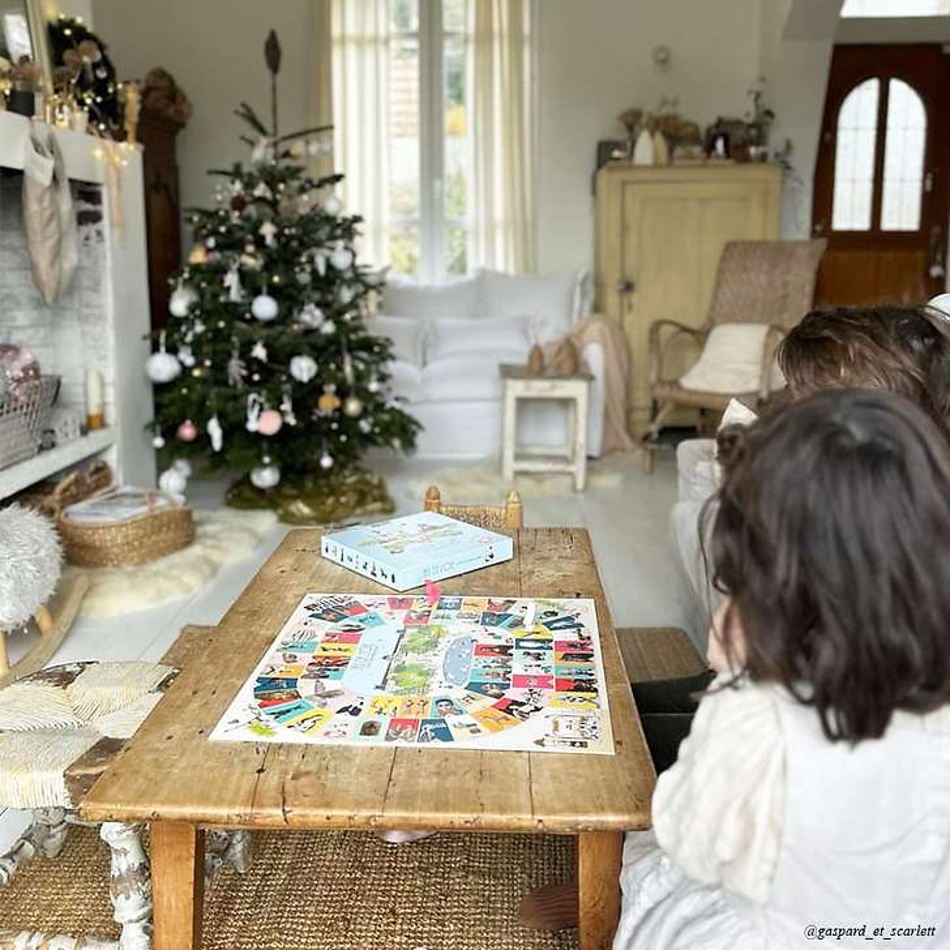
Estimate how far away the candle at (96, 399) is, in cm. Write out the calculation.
Edges: (93, 368), (96, 429)
Physical size ≈ 22.9 cm
Apparent size = √((96 - 93)² + (429 - 368)²) = 61 px
Focal length ≈ 1100 px
Depth = focal length · physical size / apparent size = 1100 · 22.9 / 61 = 413.0 cm
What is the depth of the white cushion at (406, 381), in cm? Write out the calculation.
Edges: (407, 362), (407, 401)
Physical size ≈ 20.3 cm
Apparent size = 401 - 362 = 39 px
Depth = focal length · physical size / apparent size = 1100 · 20.3 / 39 = 572.6 cm
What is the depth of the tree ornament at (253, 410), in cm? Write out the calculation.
Edges: (254, 393), (252, 432)
Physical size ≈ 14.8 cm
Apparent size = √((254 - 252)² + (432 - 393)²) = 39 px
Depth = focal length · physical size / apparent size = 1100 · 14.8 / 39 = 417.4 cm
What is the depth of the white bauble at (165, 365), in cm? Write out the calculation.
Edges: (145, 368), (181, 368)
Physical size ≈ 13.9 cm
Apparent size = 181 - 145 = 36 px
Depth = focal length · physical size / apparent size = 1100 · 13.9 / 36 = 424.7 cm
